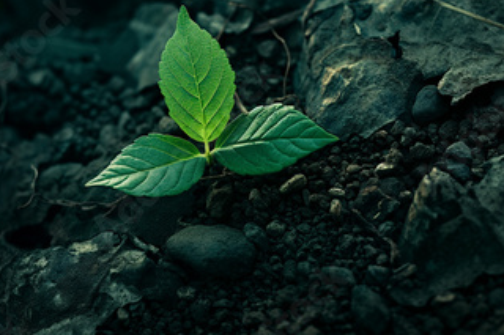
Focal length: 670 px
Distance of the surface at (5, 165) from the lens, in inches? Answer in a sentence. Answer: The surface at (5, 165) is at a depth of 9.2 inches.
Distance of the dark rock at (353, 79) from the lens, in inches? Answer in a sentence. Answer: The dark rock at (353, 79) is at a depth of 7.8 inches.
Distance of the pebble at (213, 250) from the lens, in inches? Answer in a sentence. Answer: The pebble at (213, 250) is at a depth of 6.8 inches.
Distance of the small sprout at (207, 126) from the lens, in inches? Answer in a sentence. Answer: The small sprout at (207, 126) is at a depth of 7.4 inches.
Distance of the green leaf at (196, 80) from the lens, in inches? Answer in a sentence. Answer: The green leaf at (196, 80) is at a depth of 7.3 inches.
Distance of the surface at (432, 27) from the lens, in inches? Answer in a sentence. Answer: The surface at (432, 27) is at a depth of 7.9 inches.
